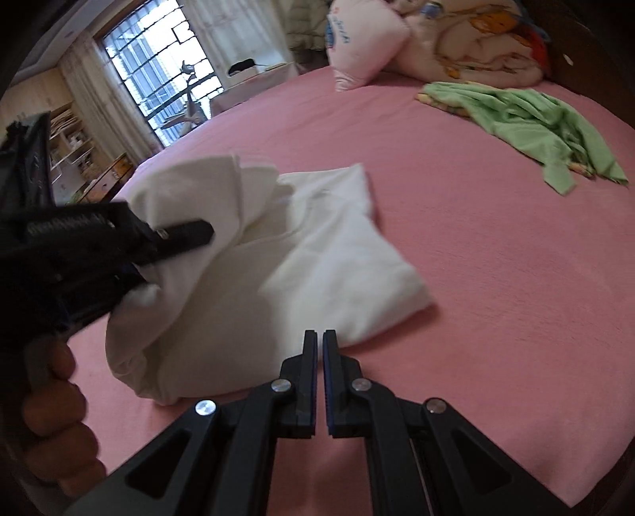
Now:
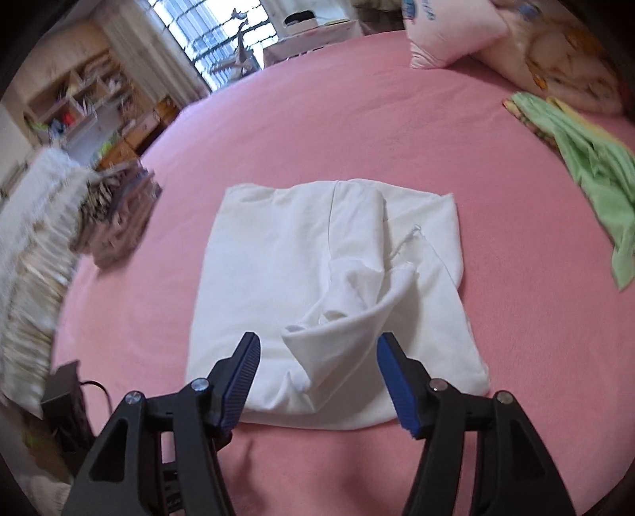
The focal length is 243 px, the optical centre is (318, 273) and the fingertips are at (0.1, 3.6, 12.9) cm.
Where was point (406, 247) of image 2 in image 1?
[316, 204]
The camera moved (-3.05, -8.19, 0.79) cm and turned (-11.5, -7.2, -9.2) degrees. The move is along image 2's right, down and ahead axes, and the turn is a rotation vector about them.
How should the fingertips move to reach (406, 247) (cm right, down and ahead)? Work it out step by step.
In image 1: (316, 204)
Lens distortion: small
Without the rotation = (316, 204) rotated by (11.5, 7.2, 9.2) degrees = (364, 150)
Shift in y = 150 − 247 = -97 px
Pixels from centre = 150 − 273 = -123 px
Depth = (focal length × move down − pixels from centre × move ahead) / shift = (243 × (-8.19) − (-123) × 0.79) / (-97) = (-1990.17 − (-97.17)) / (-97) = -1893 / (-97) = 19.5 cm
Right of the camera ≈ 7.4 cm
Down from the camera ≈ -2.2 cm
Offset = (right, down, depth) − fingertips = (7.4, -2.2, 19.5) − (0.1, 3.6, 12.9) = (7.3, -5.8, 6.6) cm
If I closed now, would that point be between the fingertips? no
